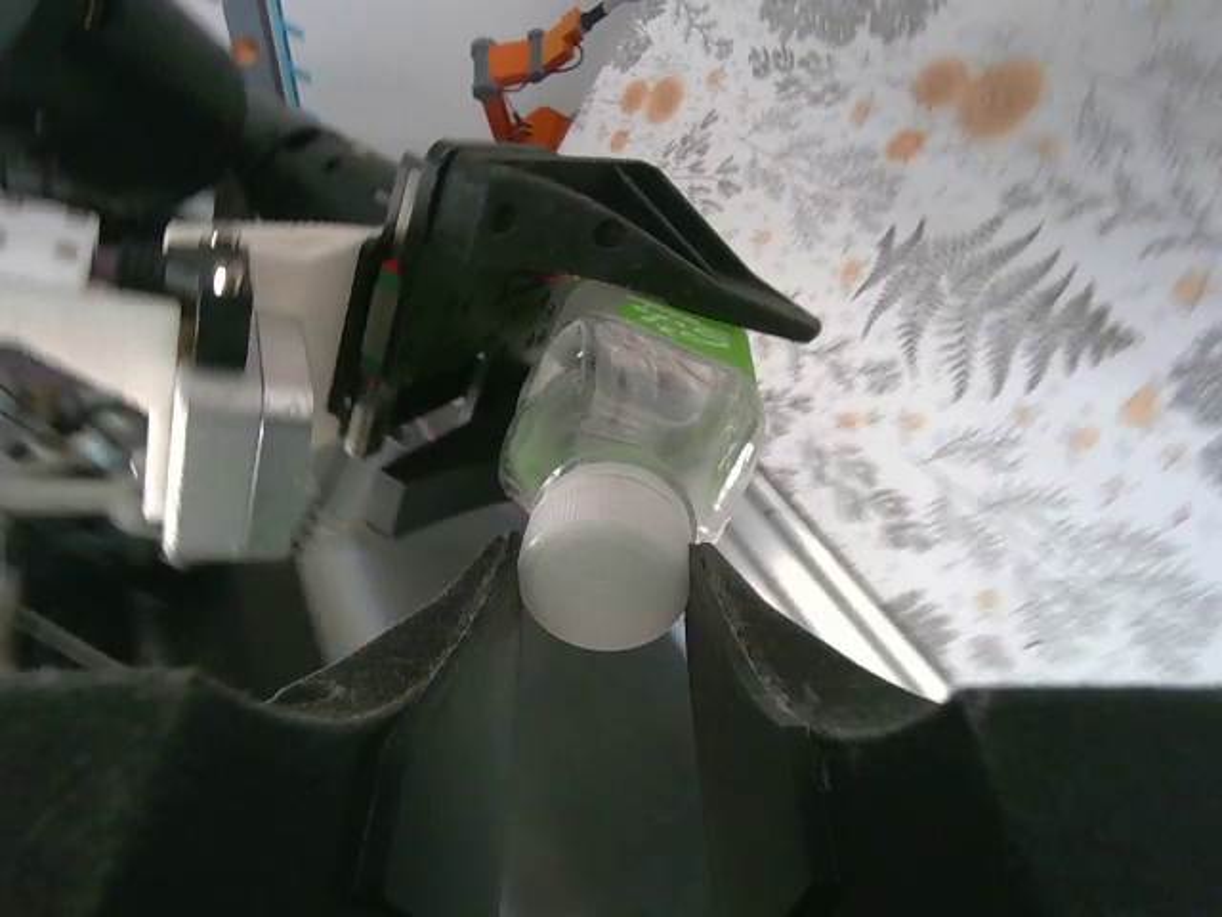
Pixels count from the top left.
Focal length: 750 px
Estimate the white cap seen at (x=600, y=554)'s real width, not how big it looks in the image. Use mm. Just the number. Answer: 30
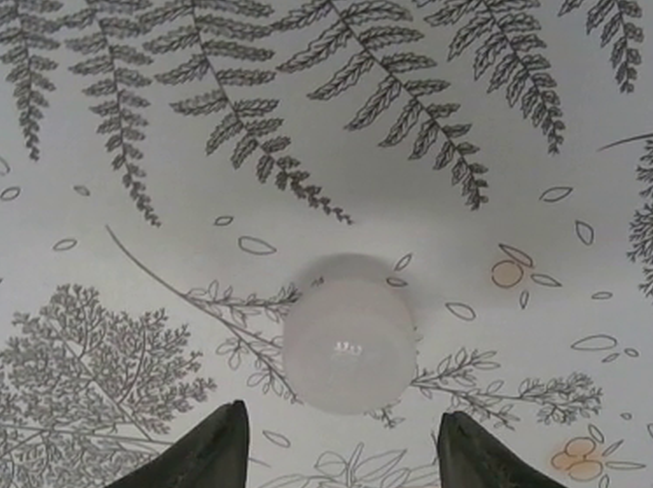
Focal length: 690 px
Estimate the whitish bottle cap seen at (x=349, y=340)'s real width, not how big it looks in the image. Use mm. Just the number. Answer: 33
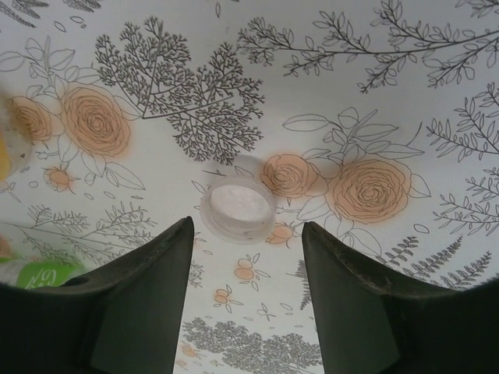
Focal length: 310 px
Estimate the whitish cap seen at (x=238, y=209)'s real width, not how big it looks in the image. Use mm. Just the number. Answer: 46
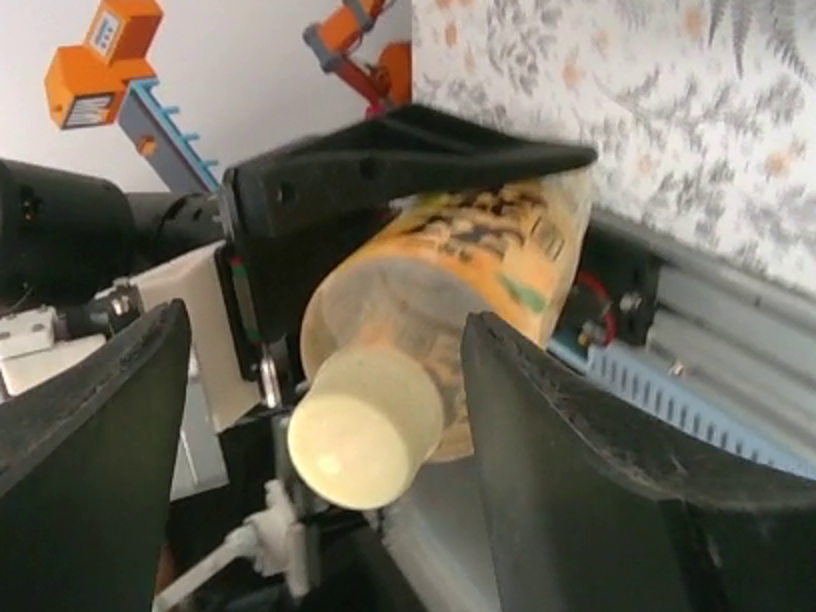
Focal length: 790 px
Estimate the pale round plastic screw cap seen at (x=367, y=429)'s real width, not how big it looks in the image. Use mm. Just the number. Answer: 31
